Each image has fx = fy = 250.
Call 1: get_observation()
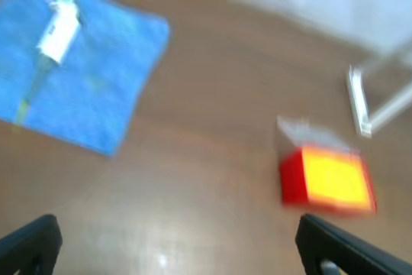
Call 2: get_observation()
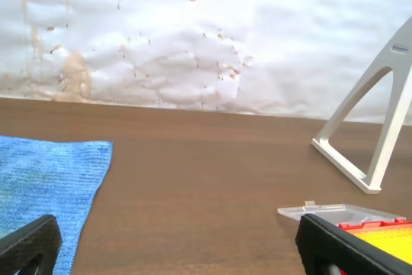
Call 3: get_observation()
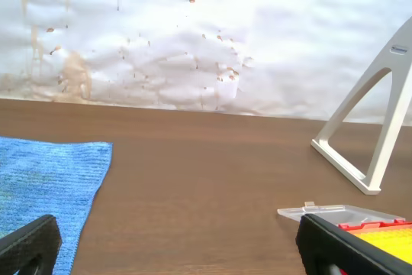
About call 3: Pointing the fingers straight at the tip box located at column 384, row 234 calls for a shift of 226 millimetres to the right and 142 millimetres down.
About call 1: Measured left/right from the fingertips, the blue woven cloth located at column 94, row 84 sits 150 millimetres to the left.
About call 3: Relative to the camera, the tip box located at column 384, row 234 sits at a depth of 273 millimetres.
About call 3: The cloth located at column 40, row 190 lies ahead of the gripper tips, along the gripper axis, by 183 millimetres.
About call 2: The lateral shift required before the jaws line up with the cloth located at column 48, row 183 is 186 millimetres to the left.
